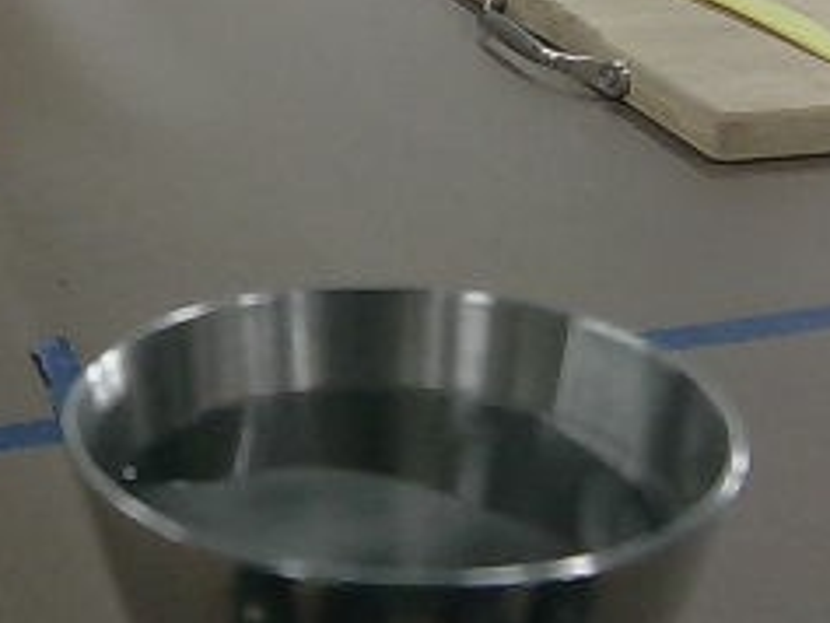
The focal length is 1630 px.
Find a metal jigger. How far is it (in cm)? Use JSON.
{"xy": [400, 519], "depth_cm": 19.2}
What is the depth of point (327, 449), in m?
0.197
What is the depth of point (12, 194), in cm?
49.1
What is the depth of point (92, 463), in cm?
17.5
